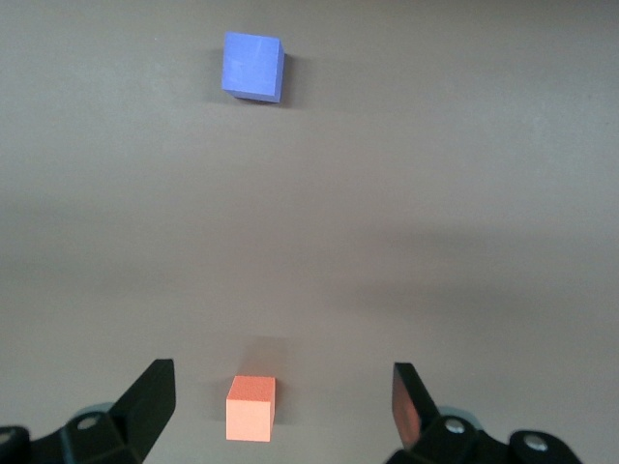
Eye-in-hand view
> is the orange block at [252, 409] more distant from the lens than the purple block at [252, 66]
Format: JSON
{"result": true}
> is point [457, 172] more distant from the lens than point [125, 423]
Format: JSON
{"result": true}
> What depth would a depth sensor at the camera report for point [542, 72] in cm? A rough figure will do. Format: JSON
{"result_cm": 46}
> distance camera point [502, 160]
Give it in cm. A rough figure will do. Format: JSON
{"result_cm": 48}
> Compute the depth of point [167, 273] in camera coordinates. Give it in cm. A rough figure will do. Format: JSON
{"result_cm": 52}
> What is the depth value of point [417, 49] in cm? A rough figure will do. Format: JSON
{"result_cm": 46}
